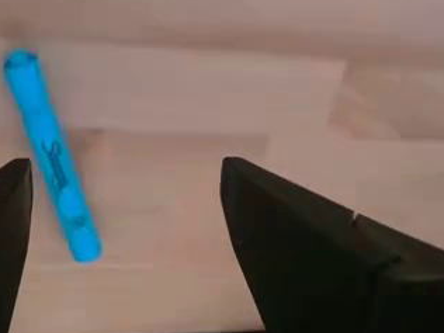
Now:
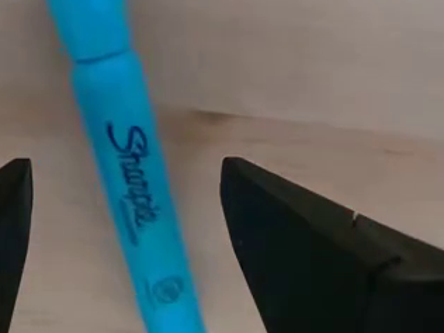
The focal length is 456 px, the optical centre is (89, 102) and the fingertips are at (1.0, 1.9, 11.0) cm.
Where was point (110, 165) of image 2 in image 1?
[43, 160]
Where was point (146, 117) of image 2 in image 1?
[60, 136]
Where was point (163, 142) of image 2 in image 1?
[70, 147]
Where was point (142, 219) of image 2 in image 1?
[61, 187]
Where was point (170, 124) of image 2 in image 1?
[73, 137]
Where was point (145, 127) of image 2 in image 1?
[60, 141]
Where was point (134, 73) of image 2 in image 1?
[51, 117]
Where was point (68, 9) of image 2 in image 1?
[17, 91]
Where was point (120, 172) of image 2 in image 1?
[48, 163]
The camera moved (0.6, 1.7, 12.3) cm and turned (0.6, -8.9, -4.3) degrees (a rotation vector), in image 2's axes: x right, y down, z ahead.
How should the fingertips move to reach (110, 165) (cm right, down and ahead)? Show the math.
Match in image 1: (43, 160)
Lens distortion: small
With the camera's turn undone = (43, 160) rotated by (-0.6, 8.9, 4.3) degrees = (110, 164)
Parallax in y = 164 - 165 = -1 px, too small to triangulate
Depth: about 11.5 cm
Right of the camera = (x - centre x) * depth / focal length = (110 - 89) * 11.5 / 456 = 0.5 cm
Down from the camera = (y - centre y) * depth / focal length = (165 - 102) * 11.5 / 456 = 1.6 cm
From the fingertips = (right, down, depth) - fingertips = (0.5, 1.6, 11.5) - (1.0, 1.9, 11.0) = (-0.5, -0.3, 0.5) cm
Between the fingers? maybe
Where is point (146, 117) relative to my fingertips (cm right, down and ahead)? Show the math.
Match in image 1: (60, 136)
Lens distortion: small, but the shift is too small to rely on once the turn is undone
Depth: about 11.2 cm
Right of the camera = (x - centre x) * depth / focal length = (146 - 89) * 11.2 / 456 = 1.4 cm
Down from the camera = (y - centre y) * depth / focal length = (117 - 102) * 11.2 / 456 = 0.4 cm
From the fingertips = (right, down, depth) - fingertips = (1.4, 0.4, 11.2) - (1.0, 1.9, 11.0) = (0.4, -1.5, 0.2) cm
Between the fingers? maybe
